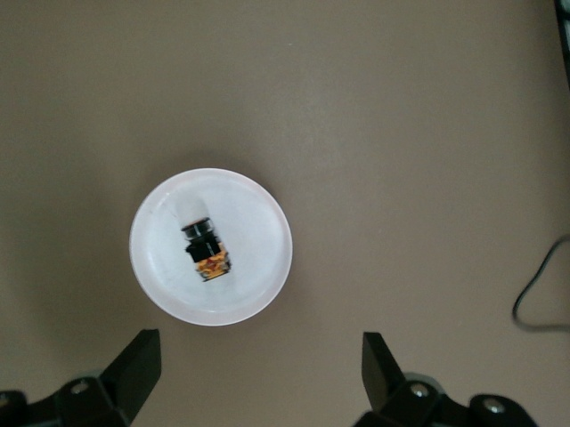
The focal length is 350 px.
[request] Am I to the right of the point at 205,248, meaning I should slide left?
[reply] Yes
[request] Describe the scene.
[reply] A round white plate sits on a plain beige-grey surface, with a small black and orange-patterned object on it. Two black gripper fingers reach in from the bottom edge. A dark cable curves in at the right, and part of a dark object shows in the top right corner.
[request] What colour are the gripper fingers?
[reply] Black.
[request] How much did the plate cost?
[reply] Can't tell from the photo.
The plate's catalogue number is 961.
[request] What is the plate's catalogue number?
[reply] The plate's catalogue number is 961.
